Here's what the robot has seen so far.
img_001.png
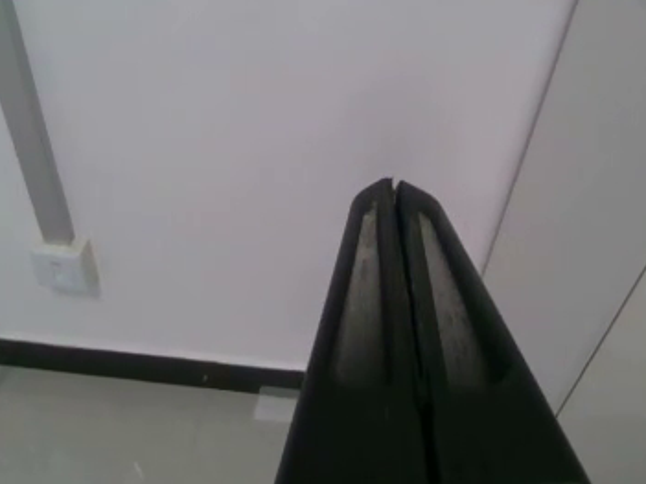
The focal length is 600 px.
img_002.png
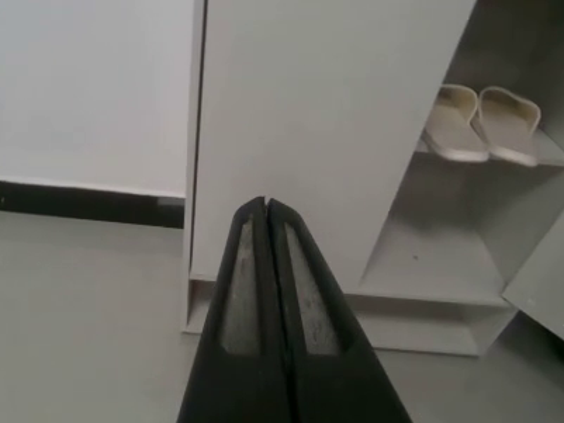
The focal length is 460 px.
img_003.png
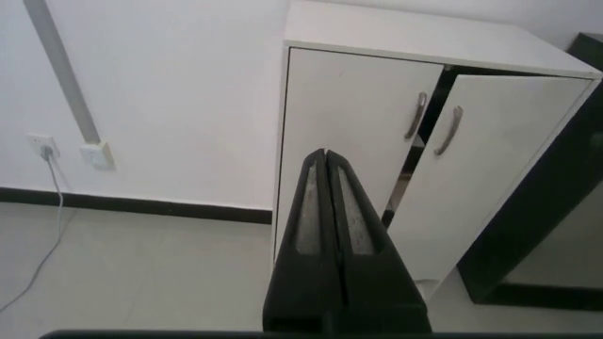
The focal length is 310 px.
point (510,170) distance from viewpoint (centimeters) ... 58.3
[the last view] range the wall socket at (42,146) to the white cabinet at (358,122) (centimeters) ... 91.5
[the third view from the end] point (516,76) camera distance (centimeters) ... 56.2
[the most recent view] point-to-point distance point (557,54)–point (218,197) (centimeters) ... 88.7
